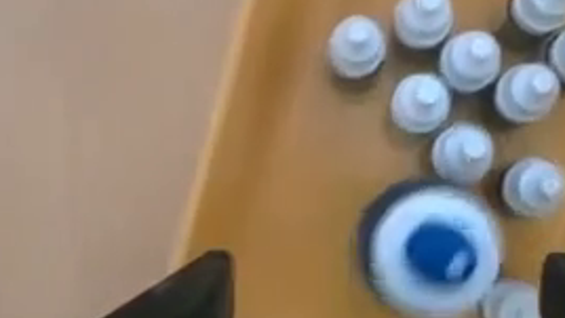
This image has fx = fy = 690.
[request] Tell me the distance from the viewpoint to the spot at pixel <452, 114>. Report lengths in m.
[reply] 0.232 m.
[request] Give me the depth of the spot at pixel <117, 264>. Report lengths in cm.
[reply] 24.8 cm.
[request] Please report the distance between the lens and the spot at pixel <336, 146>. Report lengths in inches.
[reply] 9.5 in.
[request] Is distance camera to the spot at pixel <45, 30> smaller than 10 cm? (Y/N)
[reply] N.
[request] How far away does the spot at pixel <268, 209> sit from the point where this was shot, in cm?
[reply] 24.0 cm.
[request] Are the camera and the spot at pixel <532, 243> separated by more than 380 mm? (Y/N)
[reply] N.
